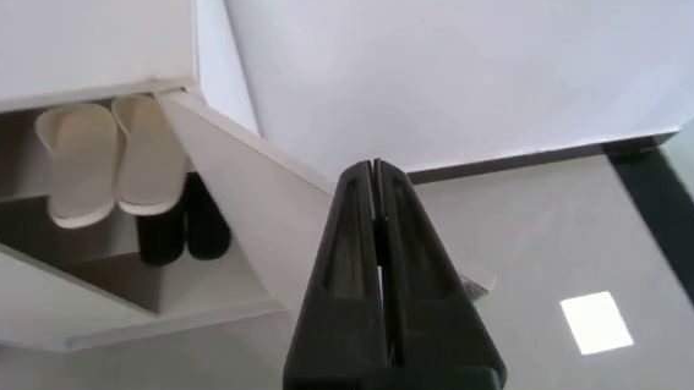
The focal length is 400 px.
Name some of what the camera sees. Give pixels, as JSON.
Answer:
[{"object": "door", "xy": [261, 185]}]

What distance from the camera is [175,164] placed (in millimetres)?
498

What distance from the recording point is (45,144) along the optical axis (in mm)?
493

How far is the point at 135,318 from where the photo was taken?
78.7 centimetres

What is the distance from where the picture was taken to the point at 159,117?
51.8 centimetres

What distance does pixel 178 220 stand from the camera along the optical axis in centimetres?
70.2
